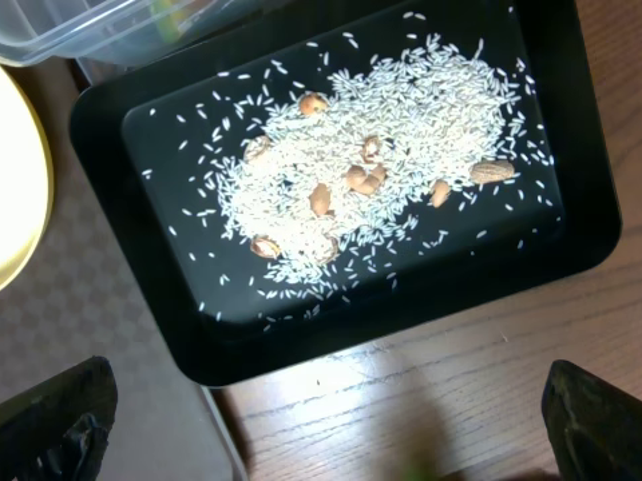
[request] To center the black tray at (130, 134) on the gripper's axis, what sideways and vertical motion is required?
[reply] 12.2 cm left and 1.8 cm up
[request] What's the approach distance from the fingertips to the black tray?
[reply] 20.1 cm
